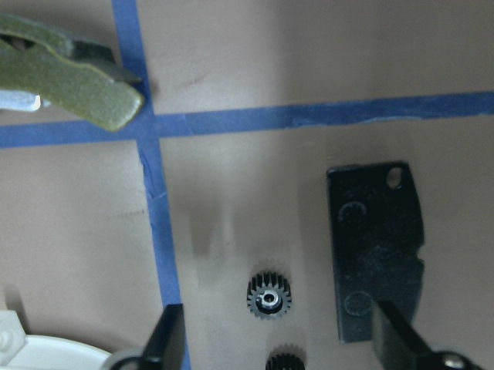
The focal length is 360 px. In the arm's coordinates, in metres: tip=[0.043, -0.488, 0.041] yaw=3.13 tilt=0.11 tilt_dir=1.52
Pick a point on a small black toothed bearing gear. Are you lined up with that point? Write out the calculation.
Small black toothed bearing gear: at (268, 290)
Going straight down, the gripper lands at: (274, 298)
Offset right in the picture ≈ -0.003 m
Offset up in the picture ≈ 0.005 m
Picture right, in the arm's axes = (cos(yaw), sin(yaw)) = (cos(3.13), sin(3.13)) = (-1.000, 0.012)
Picture up, in the arm's axes = (-sin(yaw), cos(yaw)) = (-0.012, -1.000)
Move = offset right × picture right + offset up × picture up = -0.003 × (-1.000, 0.012) + 0.005 × (-0.012, -1.000) = (0.003, -0.005) m
Goal = tip + move = (0.043, -0.488) + (0.003, -0.005) = (0.046, -0.493) m
Length of the move = √(0.003² + (-0.005)²) = 0.006 m
Lined up (within 0.02 m)? 0.006 < 0.02, so yes
